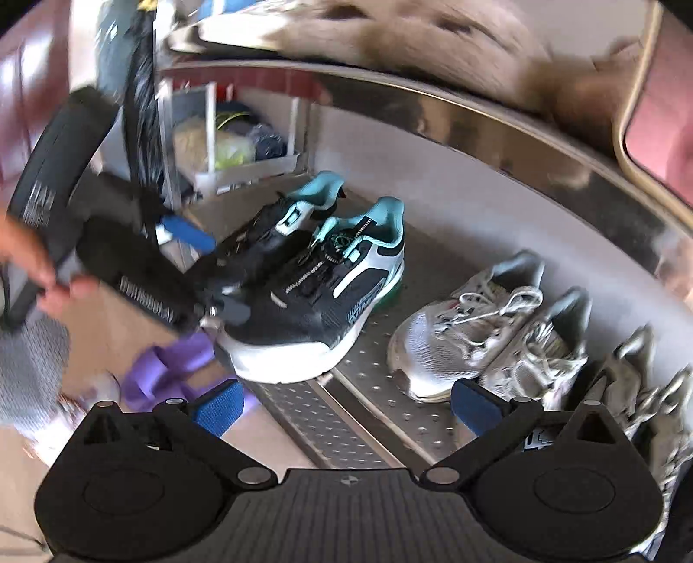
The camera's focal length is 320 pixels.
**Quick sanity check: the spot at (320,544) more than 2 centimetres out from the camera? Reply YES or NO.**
YES

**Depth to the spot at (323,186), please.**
38.6 centimetres

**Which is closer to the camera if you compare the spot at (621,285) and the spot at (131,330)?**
the spot at (621,285)

